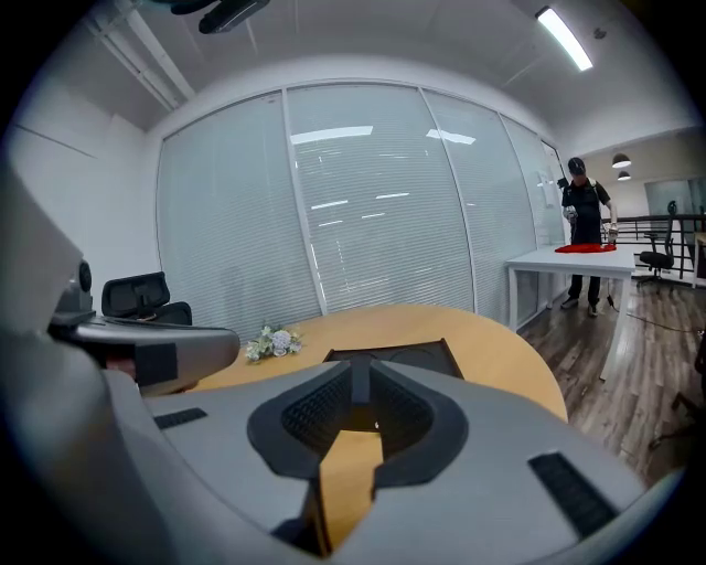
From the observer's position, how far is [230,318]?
32.99 inches

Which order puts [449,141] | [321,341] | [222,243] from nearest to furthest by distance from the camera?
[321,341]
[222,243]
[449,141]

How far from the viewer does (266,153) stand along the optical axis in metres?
0.77

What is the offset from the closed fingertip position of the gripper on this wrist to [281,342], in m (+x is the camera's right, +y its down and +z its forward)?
(-0.231, 0.142, 0.384)

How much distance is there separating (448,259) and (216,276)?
1425 mm

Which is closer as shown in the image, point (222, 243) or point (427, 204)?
point (222, 243)

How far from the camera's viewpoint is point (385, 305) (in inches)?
32.50

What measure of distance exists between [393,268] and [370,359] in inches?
28.58

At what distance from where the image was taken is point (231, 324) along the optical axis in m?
0.84

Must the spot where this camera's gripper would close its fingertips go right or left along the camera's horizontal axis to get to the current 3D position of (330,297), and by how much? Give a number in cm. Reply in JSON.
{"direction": "left", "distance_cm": 13.9}

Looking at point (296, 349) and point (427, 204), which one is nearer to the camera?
point (296, 349)

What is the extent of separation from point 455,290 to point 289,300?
1056 mm

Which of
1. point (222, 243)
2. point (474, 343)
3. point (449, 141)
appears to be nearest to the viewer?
point (474, 343)

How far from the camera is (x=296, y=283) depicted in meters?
0.89

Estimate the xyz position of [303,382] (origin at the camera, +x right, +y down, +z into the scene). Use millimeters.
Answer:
(-27, 52, 76)

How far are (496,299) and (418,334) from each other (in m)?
1.18

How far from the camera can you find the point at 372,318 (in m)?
0.69

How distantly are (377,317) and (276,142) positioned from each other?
3.701 ft

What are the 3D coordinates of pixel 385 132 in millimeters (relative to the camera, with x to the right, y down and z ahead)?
(187, -958, 860)

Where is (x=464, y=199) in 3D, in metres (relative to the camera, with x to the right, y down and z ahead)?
(0.763, -0.581, 0.988)

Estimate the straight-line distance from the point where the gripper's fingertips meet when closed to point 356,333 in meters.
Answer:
0.48

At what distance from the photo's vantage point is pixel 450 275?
1027mm

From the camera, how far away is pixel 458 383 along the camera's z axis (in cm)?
6.5

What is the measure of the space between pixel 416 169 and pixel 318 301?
1019 mm

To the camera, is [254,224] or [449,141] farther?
[449,141]

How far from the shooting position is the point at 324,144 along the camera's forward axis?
0.82 metres

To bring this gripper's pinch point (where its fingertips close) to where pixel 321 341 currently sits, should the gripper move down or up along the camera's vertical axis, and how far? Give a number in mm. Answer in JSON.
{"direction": "down", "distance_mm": 157}
